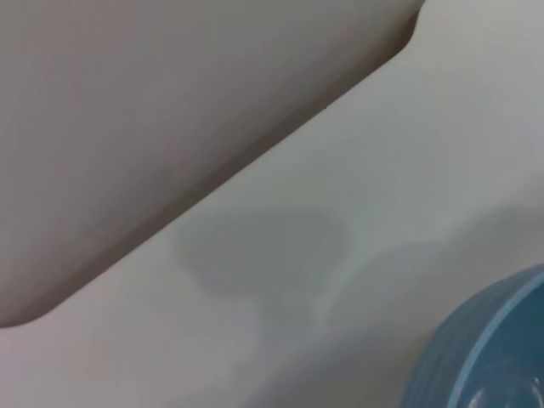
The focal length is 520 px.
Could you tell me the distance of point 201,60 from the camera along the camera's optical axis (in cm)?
29.0

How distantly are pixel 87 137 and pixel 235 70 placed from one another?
9.7 centimetres

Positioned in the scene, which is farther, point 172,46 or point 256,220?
point 256,220

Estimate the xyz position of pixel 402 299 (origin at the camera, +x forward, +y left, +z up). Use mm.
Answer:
(301, -79, -54)

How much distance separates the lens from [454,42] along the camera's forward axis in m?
0.38

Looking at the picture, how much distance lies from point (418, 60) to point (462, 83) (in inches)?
1.39

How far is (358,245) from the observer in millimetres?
318

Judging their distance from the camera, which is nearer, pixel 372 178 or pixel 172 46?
pixel 172 46

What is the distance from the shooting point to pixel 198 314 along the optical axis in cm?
30.9

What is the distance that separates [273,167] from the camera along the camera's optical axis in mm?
348

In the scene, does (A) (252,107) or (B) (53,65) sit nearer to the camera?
(B) (53,65)

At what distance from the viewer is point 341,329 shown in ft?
0.98

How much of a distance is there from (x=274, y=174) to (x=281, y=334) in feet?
0.35

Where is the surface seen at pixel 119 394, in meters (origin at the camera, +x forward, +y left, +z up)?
(0.293, 0.082, -0.106)

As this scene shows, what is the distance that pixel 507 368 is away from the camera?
25.7 centimetres

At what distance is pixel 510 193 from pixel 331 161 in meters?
0.11

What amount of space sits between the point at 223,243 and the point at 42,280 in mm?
120

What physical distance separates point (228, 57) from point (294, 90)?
0.08m

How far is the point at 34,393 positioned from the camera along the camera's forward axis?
0.978 ft

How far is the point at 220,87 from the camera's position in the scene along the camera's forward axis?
0.32 m

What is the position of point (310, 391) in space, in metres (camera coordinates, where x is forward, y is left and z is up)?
(0.285, -0.024, -0.101)
